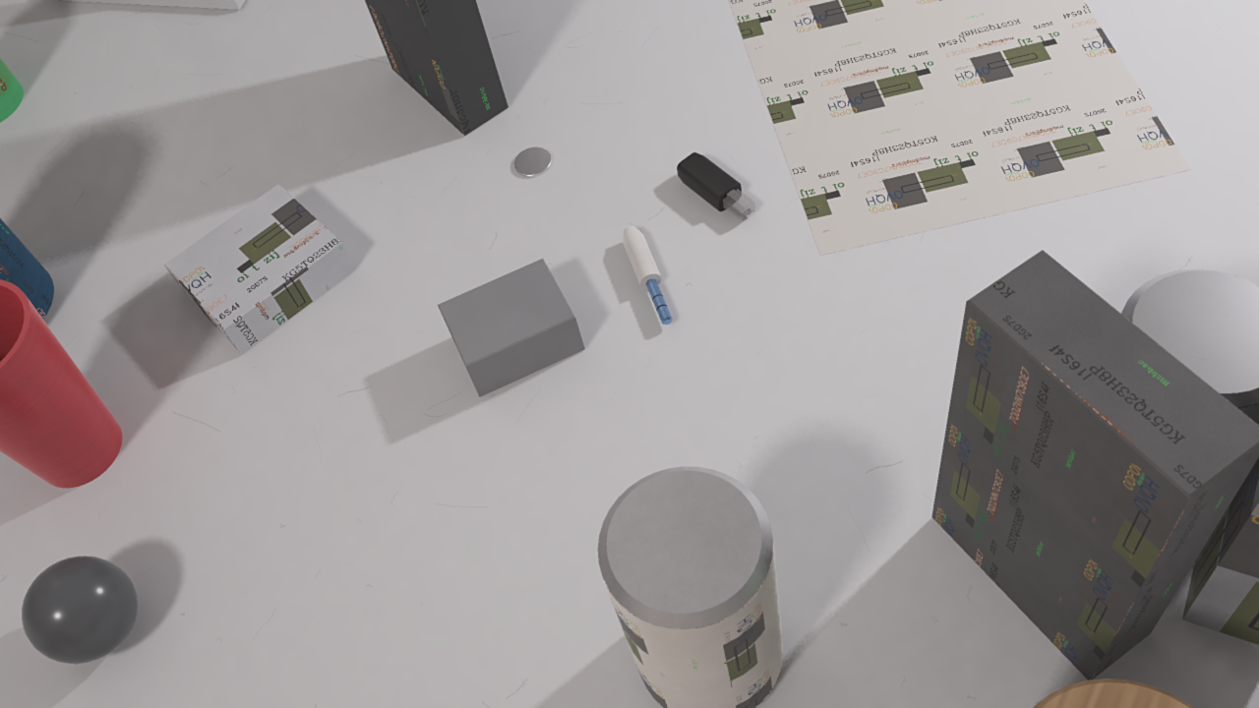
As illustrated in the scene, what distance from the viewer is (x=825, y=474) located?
1.917 ft

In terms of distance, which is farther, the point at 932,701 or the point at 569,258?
the point at 569,258

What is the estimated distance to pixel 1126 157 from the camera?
66.9 cm

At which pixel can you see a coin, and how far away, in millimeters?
(532, 161), 728 millimeters

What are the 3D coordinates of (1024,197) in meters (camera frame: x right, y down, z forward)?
(0.220, -0.088, 0.663)

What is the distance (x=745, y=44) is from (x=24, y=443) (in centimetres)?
48.0

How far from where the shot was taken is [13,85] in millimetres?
825

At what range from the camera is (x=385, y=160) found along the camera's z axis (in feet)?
2.459

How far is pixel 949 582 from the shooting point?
1.788 ft

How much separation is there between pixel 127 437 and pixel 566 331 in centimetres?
25.2

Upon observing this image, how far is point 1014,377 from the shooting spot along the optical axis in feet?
1.384

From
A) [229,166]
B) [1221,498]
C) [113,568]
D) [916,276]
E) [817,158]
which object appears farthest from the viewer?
[229,166]

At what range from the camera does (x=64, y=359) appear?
1.960 feet

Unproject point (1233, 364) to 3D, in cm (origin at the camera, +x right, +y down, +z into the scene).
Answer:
(22.9, 0.4, 45.1)

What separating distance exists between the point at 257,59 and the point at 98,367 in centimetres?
25.6

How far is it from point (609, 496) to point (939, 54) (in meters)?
0.355

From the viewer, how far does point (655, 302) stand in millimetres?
647

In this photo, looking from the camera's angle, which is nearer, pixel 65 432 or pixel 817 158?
pixel 65 432

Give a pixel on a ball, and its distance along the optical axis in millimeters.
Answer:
(80, 610), 548 millimeters
